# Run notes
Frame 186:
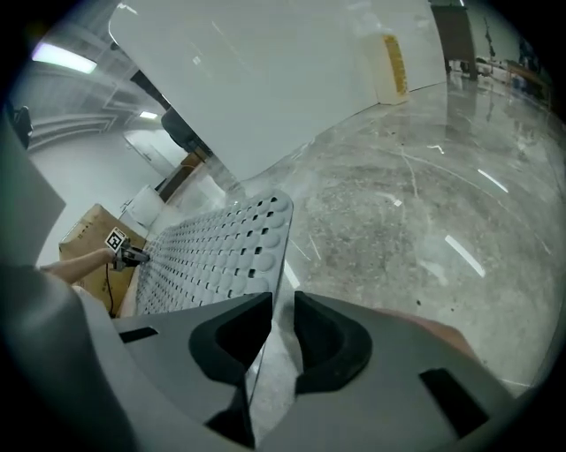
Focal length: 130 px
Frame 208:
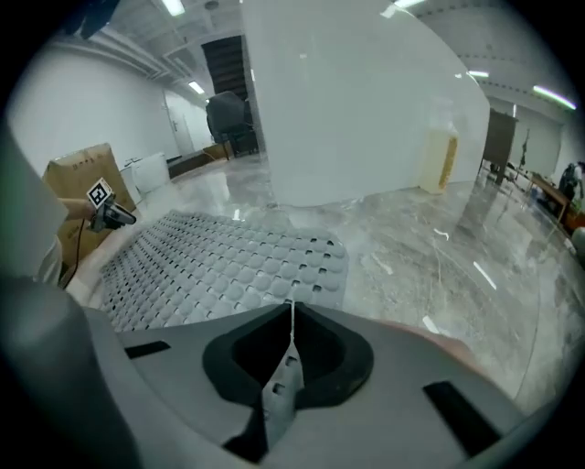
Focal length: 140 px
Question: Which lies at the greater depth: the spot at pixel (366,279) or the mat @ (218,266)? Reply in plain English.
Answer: The mat @ (218,266) is deeper.

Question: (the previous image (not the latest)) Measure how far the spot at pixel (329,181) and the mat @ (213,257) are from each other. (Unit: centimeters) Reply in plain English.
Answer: Close to 19.6 centimeters.

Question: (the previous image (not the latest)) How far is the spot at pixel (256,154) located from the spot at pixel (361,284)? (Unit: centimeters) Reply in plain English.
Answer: approx 29.6 centimeters

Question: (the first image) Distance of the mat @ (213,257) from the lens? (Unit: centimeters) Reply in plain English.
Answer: Around 17.9 centimeters.

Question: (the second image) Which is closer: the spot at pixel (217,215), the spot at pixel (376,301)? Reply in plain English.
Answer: It's the spot at pixel (376,301).

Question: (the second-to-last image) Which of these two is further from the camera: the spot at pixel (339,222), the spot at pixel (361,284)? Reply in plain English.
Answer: The spot at pixel (339,222) is the more distant one.

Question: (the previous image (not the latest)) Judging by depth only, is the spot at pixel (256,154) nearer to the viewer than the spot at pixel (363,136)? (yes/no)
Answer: no

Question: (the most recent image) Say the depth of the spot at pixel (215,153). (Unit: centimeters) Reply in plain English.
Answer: Depth: 231.4 centimeters.

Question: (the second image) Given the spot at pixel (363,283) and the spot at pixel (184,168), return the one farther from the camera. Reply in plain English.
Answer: Looks like the spot at pixel (184,168).

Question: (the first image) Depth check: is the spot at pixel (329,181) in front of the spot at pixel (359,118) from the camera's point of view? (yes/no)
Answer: yes

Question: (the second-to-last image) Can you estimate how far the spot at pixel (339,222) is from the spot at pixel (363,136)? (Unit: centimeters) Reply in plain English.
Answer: Roughly 19.7 centimeters.

